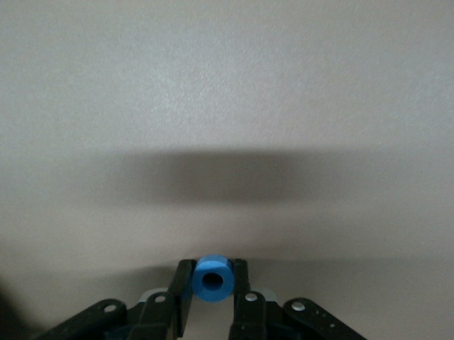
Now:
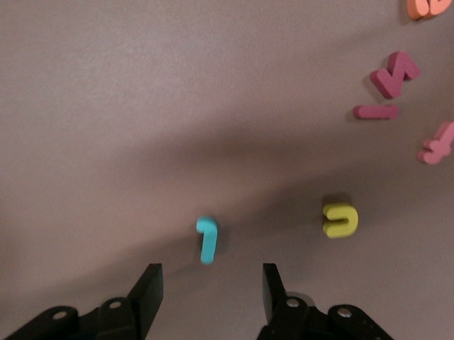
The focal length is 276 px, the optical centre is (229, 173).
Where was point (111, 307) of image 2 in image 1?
on the gripper
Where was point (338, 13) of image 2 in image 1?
out of view
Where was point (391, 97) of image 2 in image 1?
out of view
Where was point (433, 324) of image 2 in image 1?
out of view
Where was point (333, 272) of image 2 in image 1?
out of view
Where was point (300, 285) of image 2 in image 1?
out of view
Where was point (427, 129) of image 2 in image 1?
out of view
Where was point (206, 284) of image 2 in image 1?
out of view
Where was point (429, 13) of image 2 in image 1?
out of view
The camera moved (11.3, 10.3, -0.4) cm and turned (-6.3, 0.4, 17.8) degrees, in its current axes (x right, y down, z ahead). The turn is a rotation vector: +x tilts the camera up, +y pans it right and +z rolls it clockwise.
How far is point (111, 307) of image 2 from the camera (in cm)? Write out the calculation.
Match in image 1: it moves with the camera, so can't triangulate
Estimated depth ≈ 11.1 cm
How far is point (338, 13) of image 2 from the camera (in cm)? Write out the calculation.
Match in image 1: out of view, so can't triangulate
Estimated depth ≈ 17.3 cm
